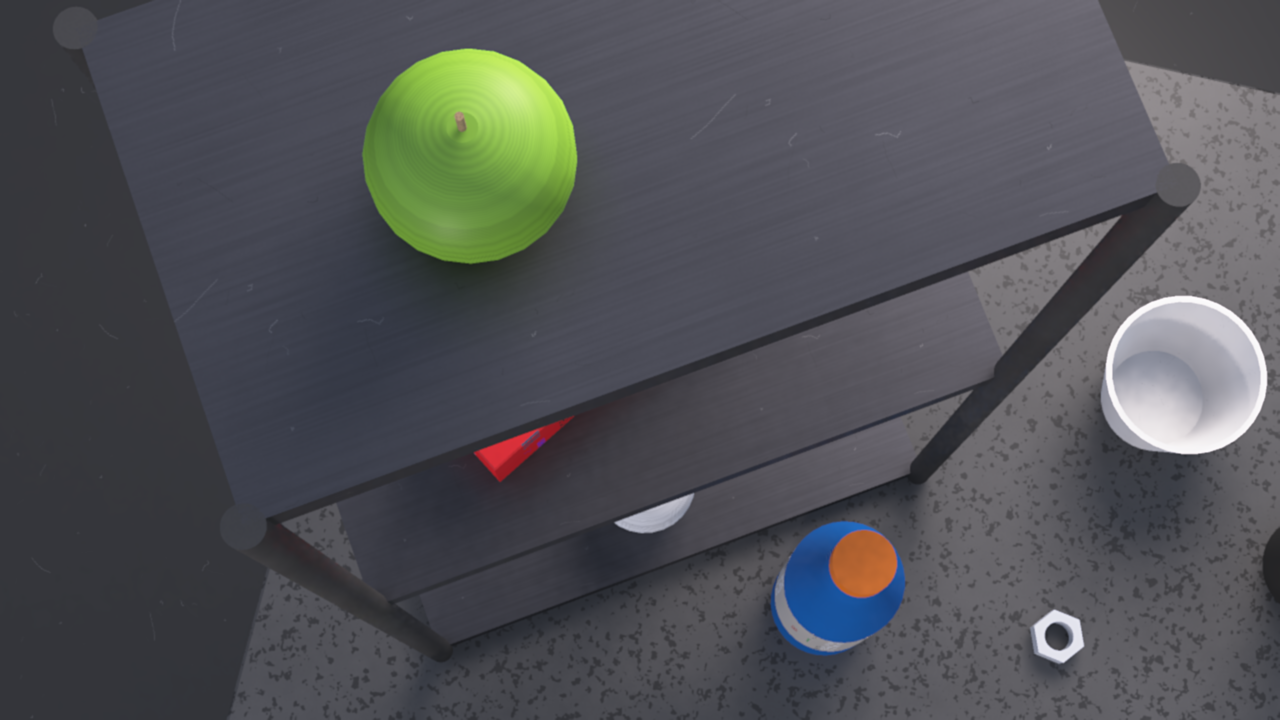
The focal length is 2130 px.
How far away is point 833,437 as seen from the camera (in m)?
0.92

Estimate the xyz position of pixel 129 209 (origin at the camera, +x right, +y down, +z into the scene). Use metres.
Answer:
(-0.493, -0.145, 2.055)

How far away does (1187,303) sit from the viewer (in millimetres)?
1171

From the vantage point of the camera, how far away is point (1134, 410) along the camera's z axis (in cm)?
123.0

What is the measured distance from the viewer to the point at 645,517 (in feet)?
3.81

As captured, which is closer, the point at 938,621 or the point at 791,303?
the point at 791,303

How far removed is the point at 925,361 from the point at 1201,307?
31.4 cm

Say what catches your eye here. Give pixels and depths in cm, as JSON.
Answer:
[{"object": "bottle", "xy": [837, 588], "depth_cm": 100.9}]

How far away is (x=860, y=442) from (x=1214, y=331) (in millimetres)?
207

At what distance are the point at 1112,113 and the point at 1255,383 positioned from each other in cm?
57.4

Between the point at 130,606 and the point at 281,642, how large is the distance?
821 mm

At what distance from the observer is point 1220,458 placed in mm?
1229

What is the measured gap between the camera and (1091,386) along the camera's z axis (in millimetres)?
1237

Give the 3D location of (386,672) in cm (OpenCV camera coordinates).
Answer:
(-14.4, 17.7, 120.6)

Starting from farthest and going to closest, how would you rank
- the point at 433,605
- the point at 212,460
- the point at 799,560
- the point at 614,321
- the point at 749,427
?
the point at 212,460, the point at 433,605, the point at 799,560, the point at 749,427, the point at 614,321

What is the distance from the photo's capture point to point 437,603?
3.927 feet

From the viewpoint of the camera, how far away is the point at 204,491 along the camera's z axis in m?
2.00

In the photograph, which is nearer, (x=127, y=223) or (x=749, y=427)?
(x=749, y=427)
